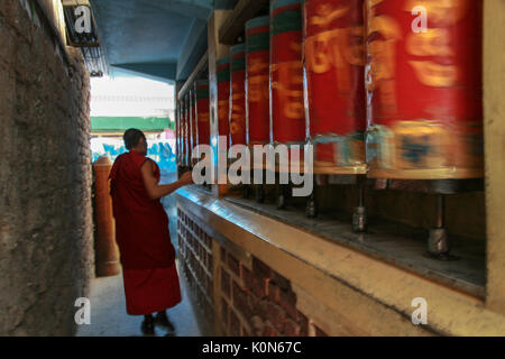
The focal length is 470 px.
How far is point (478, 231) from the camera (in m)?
1.934
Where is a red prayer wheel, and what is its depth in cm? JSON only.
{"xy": [258, 80], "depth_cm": 265.9}
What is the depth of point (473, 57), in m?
1.715
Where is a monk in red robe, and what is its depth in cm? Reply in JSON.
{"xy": [144, 232], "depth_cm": 397.5}
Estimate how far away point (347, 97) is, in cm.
201.1
